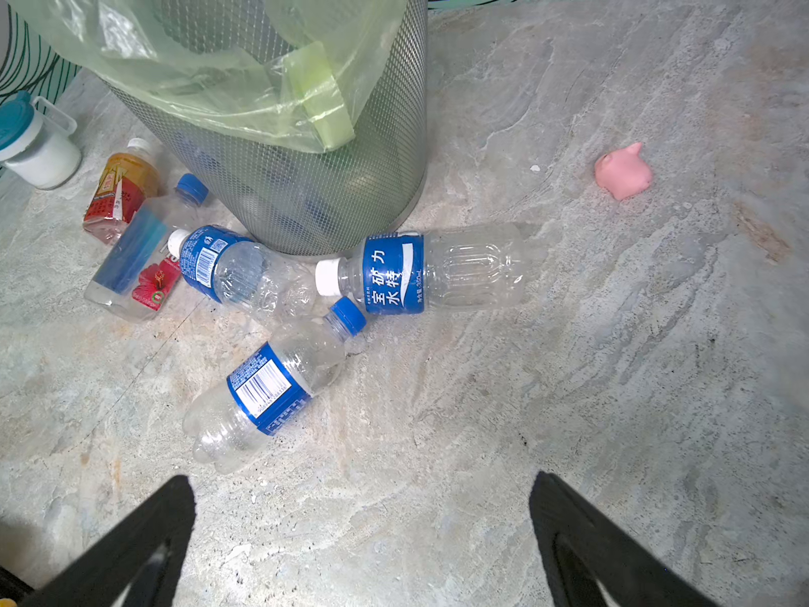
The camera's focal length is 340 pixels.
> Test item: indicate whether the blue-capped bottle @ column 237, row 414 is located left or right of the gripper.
left
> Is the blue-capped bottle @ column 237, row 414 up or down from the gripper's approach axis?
down
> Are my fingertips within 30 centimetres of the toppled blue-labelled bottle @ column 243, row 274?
yes
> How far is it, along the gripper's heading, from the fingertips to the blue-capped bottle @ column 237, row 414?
approximately 12.3 centimetres
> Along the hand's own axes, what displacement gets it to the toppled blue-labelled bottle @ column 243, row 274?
left: 9.7 centimetres, down: 2.8 centimetres, forward: 21.0 centimetres
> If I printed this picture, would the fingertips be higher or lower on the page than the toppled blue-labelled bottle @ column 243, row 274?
lower
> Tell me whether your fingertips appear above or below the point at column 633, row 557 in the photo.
above
